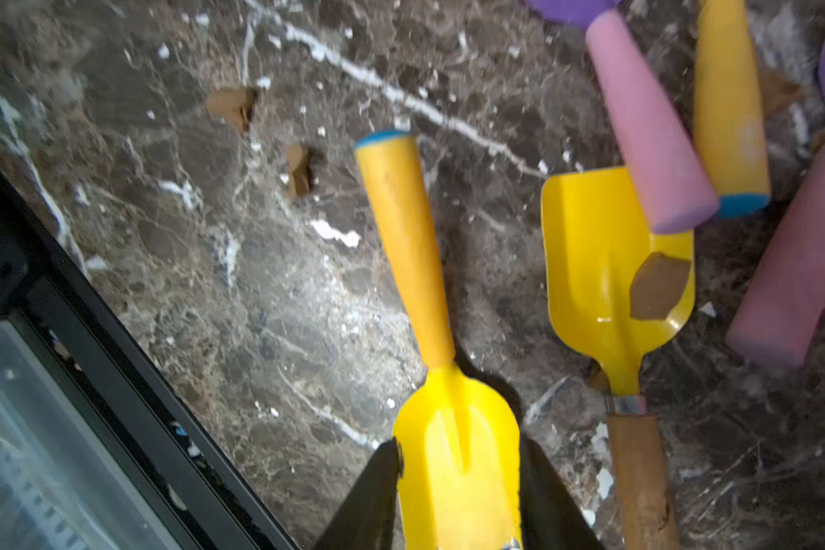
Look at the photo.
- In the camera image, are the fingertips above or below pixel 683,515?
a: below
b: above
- b
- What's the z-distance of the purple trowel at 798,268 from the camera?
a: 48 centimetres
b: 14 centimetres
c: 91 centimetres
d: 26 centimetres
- b
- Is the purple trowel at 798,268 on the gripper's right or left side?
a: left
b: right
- b
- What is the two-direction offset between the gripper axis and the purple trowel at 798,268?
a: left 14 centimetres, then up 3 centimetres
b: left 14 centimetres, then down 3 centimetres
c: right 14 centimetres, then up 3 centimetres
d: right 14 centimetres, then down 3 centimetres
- c
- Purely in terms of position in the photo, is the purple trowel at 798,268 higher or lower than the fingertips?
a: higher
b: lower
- a
